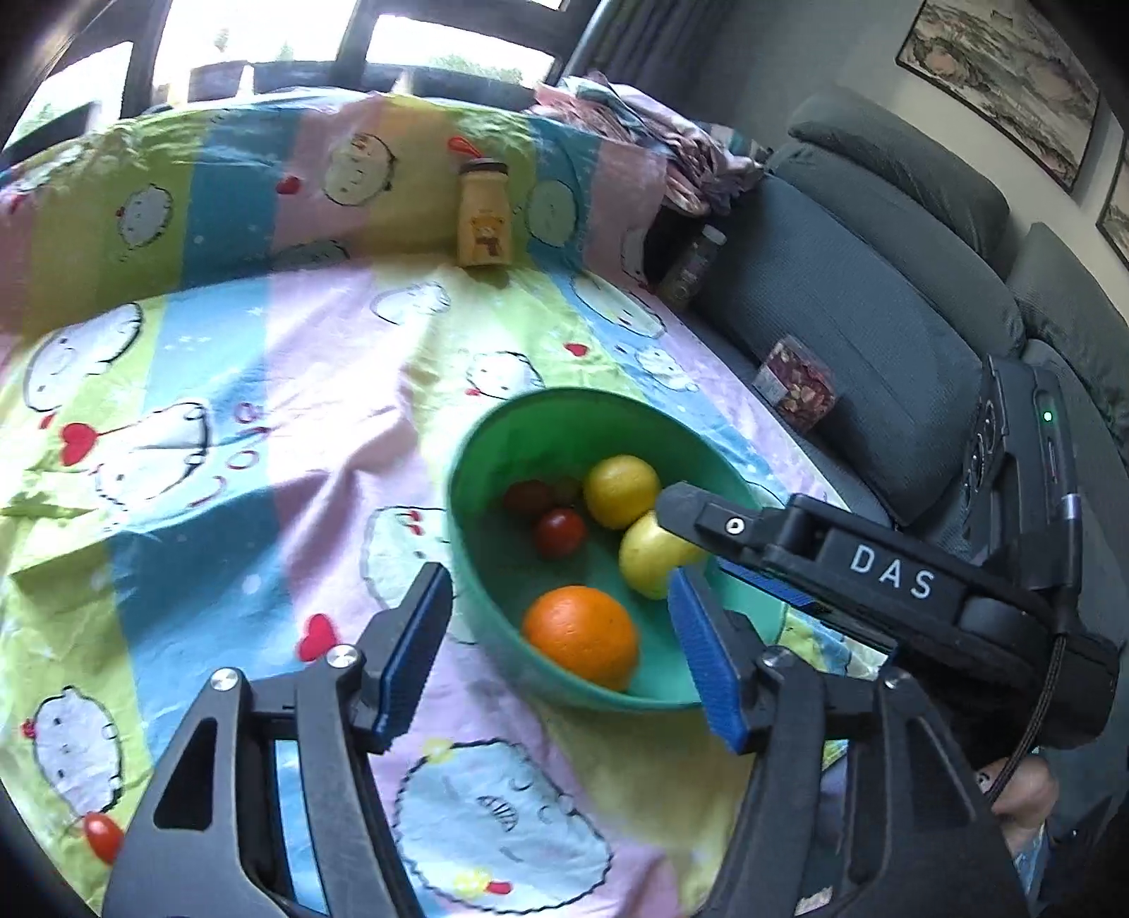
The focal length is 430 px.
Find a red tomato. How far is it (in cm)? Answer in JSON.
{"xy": [558, 534], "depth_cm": 26.4}
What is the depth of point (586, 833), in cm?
14.3
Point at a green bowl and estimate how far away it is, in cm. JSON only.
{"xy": [547, 435], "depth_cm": 29.2}
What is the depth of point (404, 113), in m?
0.367
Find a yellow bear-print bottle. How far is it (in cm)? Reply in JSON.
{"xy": [484, 205], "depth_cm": 44.3}
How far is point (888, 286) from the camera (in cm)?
55.7
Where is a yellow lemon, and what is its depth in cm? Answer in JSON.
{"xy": [621, 486], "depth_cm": 28.1}
